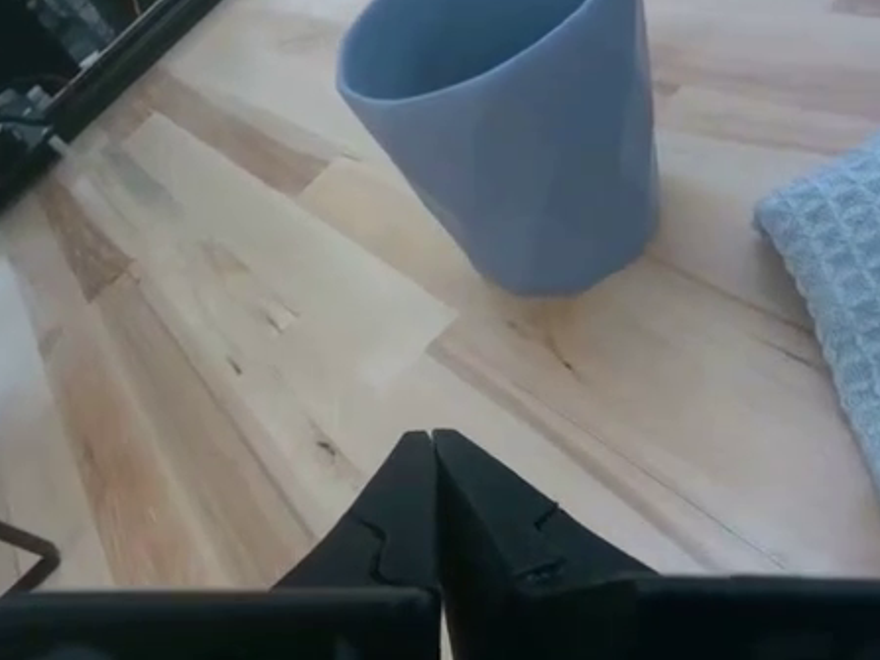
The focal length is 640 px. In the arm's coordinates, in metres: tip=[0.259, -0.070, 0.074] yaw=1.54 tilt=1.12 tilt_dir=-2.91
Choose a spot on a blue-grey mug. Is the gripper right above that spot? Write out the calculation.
Blue-grey mug: pixel (548, 160)
Where the gripper would land: (557, 604)
Gap right in the picture ≈ 0.032 m
Gap up in the picture ≈ 0.098 m
Picture right, in the arm's axes = (cos(yaw), sin(yaw)) = (cos(1.54), sin(1.54)) = (0.031, 1.000)
Picture up, in the arm's axes = (-sin(yaw), cos(yaw)) = (-1.000, 0.031)
Move = gap right * picture right + gap up * picture up = 0.032 * (0.031, 1.000) + 0.098 * (-1.000, 0.031) = (-0.097, 0.035) m
Target = tip + move = (0.259, -0.070) + (-0.097, 0.035) = (0.162, -0.035) m
Length of the move = sqrt((-0.097)^2 + 0.035^2) = 0.103 m
Lined up (within 0.02 m)? 0.103 >= 0.02, so no
